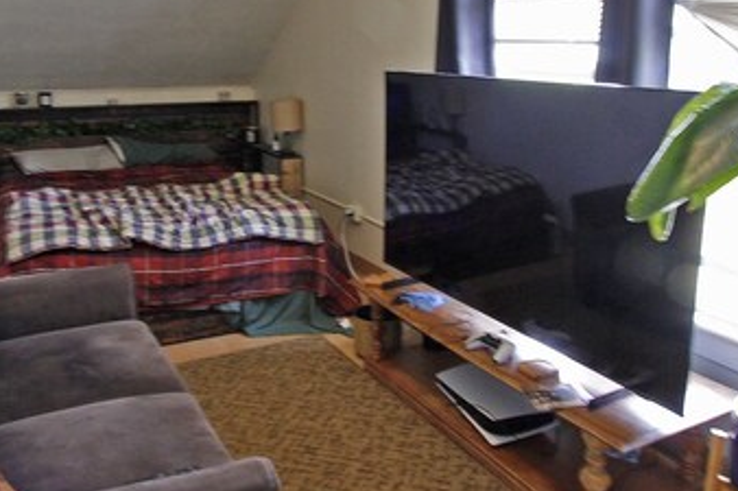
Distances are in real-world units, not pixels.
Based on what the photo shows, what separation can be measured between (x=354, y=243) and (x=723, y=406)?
8.52 ft

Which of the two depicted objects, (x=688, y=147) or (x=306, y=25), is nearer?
(x=688, y=147)

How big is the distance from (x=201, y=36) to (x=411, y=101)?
2.81m

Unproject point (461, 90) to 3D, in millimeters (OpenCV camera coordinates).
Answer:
(336, -565, 2400)

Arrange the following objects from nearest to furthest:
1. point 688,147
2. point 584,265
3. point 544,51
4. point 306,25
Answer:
point 688,147, point 584,265, point 544,51, point 306,25

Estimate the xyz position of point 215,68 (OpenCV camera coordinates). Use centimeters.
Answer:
(-123, -142, 531)

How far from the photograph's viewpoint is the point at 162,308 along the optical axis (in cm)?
346

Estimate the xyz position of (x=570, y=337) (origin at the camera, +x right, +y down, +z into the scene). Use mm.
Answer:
(629, 277, 2139)

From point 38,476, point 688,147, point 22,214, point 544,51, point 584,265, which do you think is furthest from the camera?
point 22,214

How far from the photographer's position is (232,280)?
351 cm

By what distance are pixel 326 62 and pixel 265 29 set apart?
0.83 meters

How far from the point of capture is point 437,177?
261 cm

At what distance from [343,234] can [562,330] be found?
2379mm

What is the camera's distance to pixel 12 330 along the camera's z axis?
7.89 ft

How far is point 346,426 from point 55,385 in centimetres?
107

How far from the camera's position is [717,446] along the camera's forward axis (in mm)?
1929

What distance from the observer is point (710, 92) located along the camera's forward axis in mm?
1368

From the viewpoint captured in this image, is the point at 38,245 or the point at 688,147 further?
the point at 38,245

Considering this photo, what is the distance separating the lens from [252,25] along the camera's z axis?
16.0ft

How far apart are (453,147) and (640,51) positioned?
2.37 ft

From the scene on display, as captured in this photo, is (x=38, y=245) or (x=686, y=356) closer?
(x=686, y=356)

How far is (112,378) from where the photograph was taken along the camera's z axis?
2123mm

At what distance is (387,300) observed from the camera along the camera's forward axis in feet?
9.28
